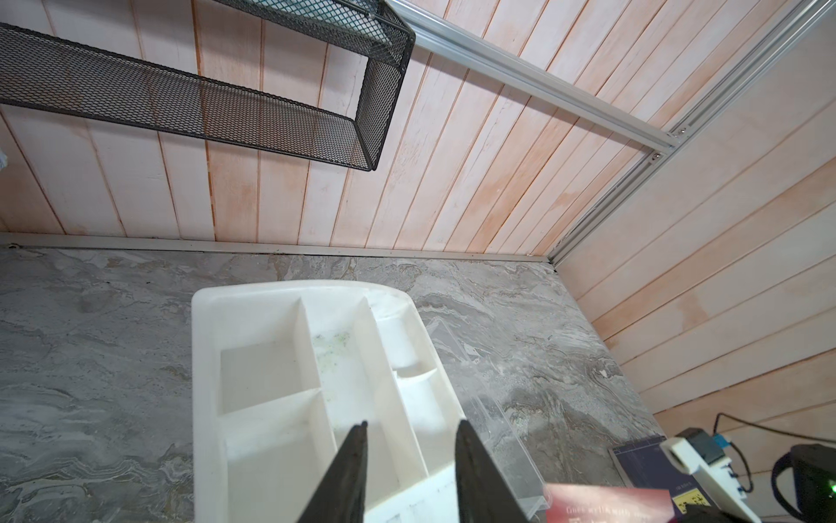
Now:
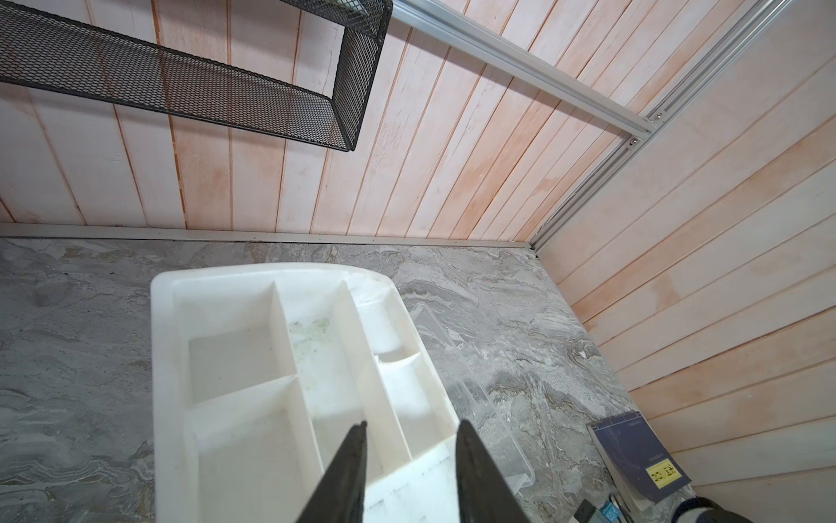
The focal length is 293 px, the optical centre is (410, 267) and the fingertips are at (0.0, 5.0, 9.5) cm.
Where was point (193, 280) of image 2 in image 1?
[228, 296]
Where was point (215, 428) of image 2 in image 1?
[243, 436]
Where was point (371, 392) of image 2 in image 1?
[389, 406]
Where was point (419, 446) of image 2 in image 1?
[436, 463]
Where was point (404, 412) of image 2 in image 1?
[421, 427]
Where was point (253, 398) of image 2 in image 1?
[279, 409]
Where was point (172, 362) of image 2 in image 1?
[210, 374]
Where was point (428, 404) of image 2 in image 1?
[444, 420]
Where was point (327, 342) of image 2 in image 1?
[347, 355]
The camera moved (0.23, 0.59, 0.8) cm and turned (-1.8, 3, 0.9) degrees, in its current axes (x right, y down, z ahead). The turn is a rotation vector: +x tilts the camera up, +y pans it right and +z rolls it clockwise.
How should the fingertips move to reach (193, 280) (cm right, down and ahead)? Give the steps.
In image 1: (228, 296)
Lens distortion: small
Corrected for the turn = (228, 296) rotated by (1.8, -3, -0.9) degrees = (207, 291)
Shift in x = 207 - 193 = 14 px
Pixels from centre = 207 - 410 = -203 px
Depth = (focal length * move right - pixels from centre * move ahead) / shift = (293 * 0.23 - (-203) * 0.8) / 14 = (67.39 - (-162.4)) / 14 = 229.79 / 14 = 16.4 cm
Right of the camera = (x - centre x) * depth / focal length = (193 - 410) * 16.4 / 293 = -12.1 cm
Down from the camera = (y - centre y) * depth / focal length = (280 - 267) * 16.4 / 293 = 0.7 cm
Offset = (right, down, depth) - fingertips = (-12.1, 0.7, 16.4) - (0.0, 5.0, 9.5) = (-12.1, -4.3, 6.9) cm
If I closed now, would that point be between the fingertips? no
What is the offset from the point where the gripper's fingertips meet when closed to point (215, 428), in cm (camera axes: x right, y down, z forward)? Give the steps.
In image 1: (243, 436)
Lens distortion: small
Corrected for the turn = (243, 436) rotated by (1.8, -3, -0.9) degrees = (228, 432)
Shift in x = 228 - 215 = 13 px
Pixels from centre = 228 - 410 = -182 px
Depth = (focal length * move right - pixels from centre * move ahead) / shift = (293 * 0.23 - (-182) * 0.8) / 13 = (67.39 - (-145.6)) / 13 = 212.99 / 13 = 16.4 cm
Right of the camera: about -10.9 cm
Down from the camera: about 8.4 cm
Offset = (right, down, depth) - fingertips = (-10.9, 8.4, 16.4) - (0.0, 5.0, 9.5) = (-10.9, 3.4, 6.9) cm
If I closed now, would that point be between the fingertips? no
